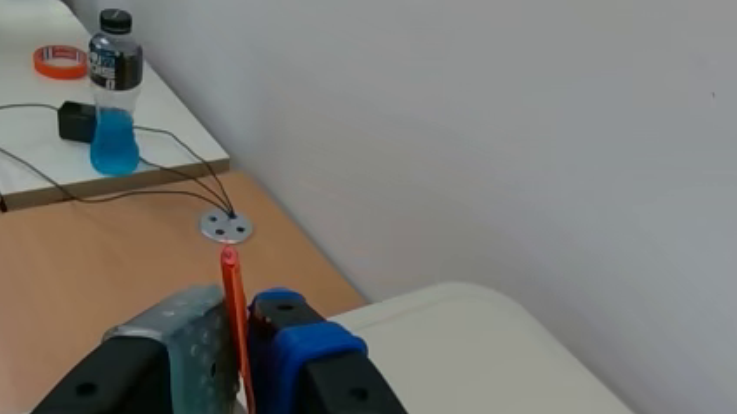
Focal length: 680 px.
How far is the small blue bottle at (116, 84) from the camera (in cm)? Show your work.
Actual span ≈ 22.7 cm
Endpoints: (116, 9), (116, 174)
Apparent span = 174 - 9 = 165 px
Depth = focal length × actual span / apparent span = 680 × 22.7 / 165 = 93.6 cm
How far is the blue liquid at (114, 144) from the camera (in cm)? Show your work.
Actual span ≈ 9.0 cm
Endpoints: (114, 110), (114, 174)
Apparent span = 174 - 110 = 64 px
Depth = focal length × actual span / apparent span = 680 × 9.0 / 64 = 95.6 cm
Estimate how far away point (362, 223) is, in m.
0.868
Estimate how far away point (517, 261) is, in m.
0.678
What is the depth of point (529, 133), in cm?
62.7
